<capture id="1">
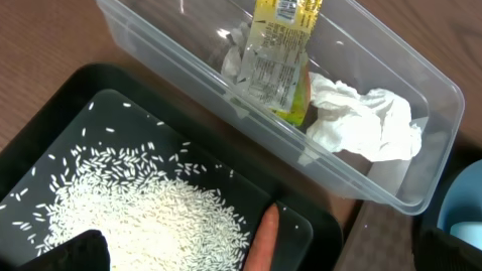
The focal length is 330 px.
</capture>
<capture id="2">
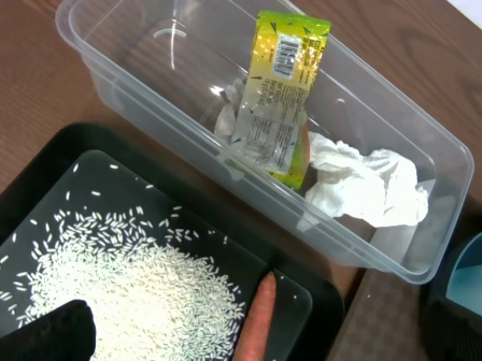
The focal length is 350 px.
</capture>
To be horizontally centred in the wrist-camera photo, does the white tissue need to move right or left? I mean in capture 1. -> left
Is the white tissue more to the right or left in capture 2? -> right
